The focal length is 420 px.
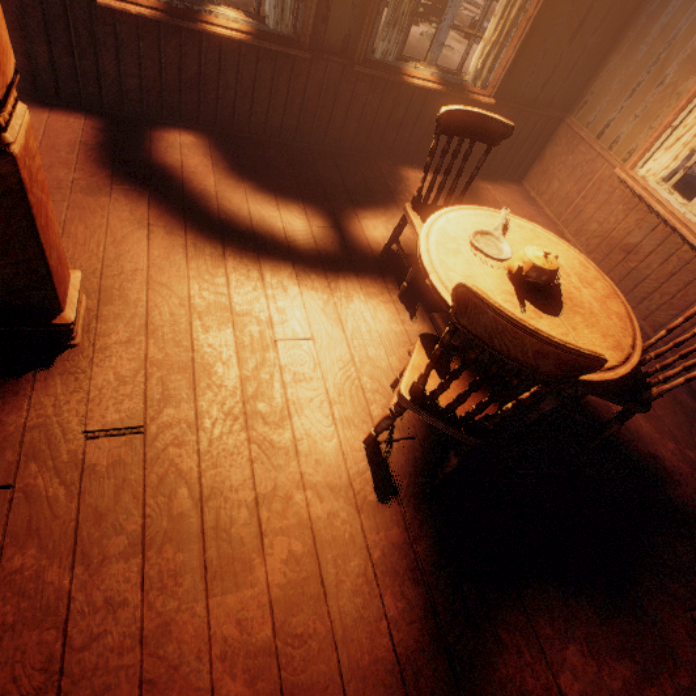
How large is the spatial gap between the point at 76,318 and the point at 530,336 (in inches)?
87.2

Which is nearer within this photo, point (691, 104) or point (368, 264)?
point (368, 264)

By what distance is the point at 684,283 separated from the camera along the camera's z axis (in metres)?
3.76

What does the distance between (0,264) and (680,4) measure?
5593 mm

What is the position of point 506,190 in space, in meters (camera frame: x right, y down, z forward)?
(1.95, -1.94, 5.17)

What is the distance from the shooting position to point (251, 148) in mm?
3980

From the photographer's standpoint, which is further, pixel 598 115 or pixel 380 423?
pixel 598 115

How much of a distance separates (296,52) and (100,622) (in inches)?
160

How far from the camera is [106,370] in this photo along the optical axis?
215 cm

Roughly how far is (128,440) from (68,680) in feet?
2.97

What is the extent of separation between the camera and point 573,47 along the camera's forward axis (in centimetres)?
426

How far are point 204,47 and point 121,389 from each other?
298cm

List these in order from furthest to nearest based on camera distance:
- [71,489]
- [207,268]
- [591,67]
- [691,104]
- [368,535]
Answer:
[591,67]
[691,104]
[207,268]
[368,535]
[71,489]

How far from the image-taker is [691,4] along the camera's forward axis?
3.70 m

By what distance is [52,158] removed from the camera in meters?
3.05

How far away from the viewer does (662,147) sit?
12.8 feet

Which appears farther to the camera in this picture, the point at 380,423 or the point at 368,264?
the point at 368,264

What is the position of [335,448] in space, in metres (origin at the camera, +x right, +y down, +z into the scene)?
(-0.07, 0.55, 2.30)

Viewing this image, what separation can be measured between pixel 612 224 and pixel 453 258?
3048 millimetres

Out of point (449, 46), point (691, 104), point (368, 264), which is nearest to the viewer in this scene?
point (368, 264)

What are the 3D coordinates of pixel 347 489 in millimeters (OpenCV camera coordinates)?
(-5, 739, 2173)

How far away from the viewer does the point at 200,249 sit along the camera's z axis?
294cm

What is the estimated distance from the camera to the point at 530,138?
16.2ft
